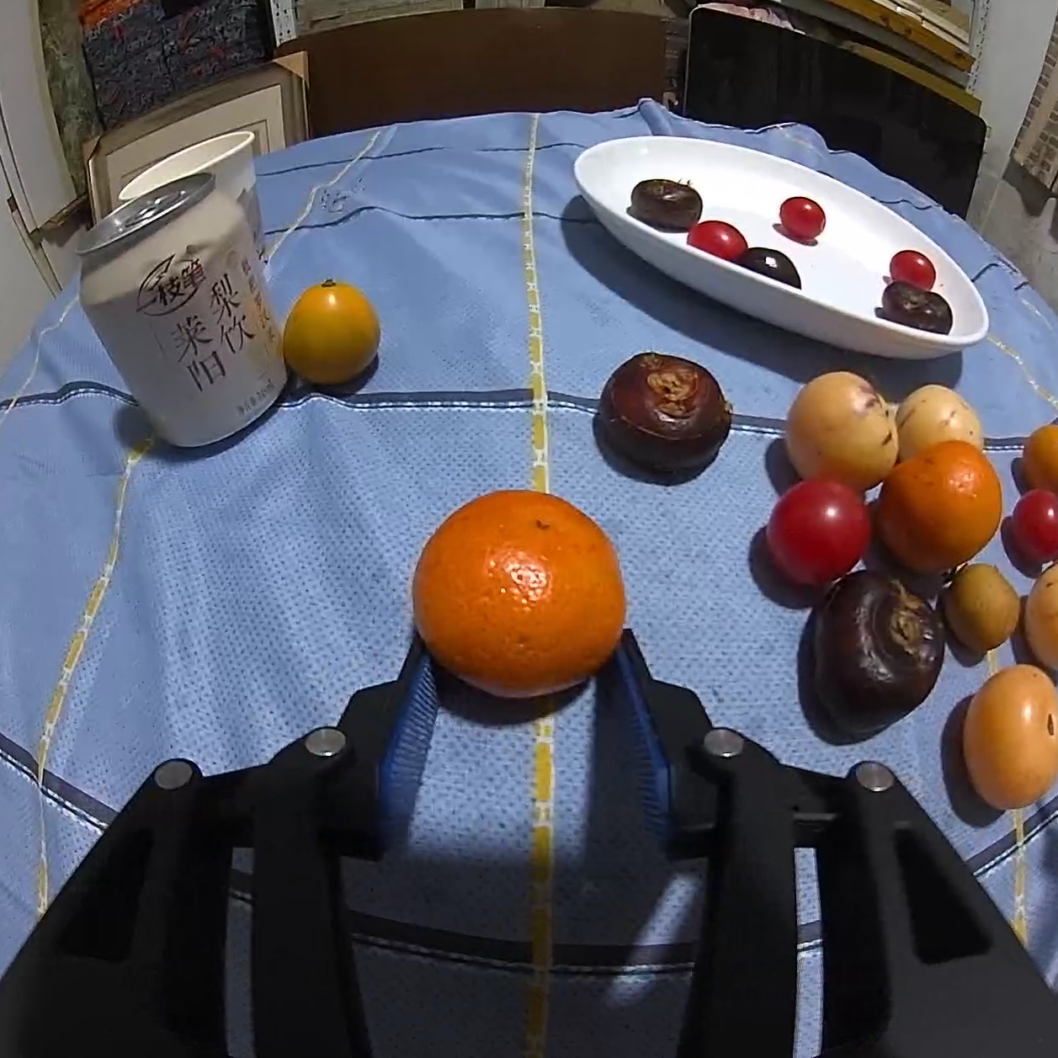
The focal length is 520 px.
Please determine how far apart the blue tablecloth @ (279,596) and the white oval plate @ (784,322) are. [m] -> 0.209
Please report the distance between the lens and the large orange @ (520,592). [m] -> 0.096
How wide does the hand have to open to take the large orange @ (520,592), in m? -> 0.043
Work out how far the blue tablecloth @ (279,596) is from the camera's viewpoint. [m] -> 0.136
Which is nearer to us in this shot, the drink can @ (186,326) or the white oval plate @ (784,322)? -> drink can
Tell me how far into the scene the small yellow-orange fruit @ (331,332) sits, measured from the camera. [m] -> 0.166
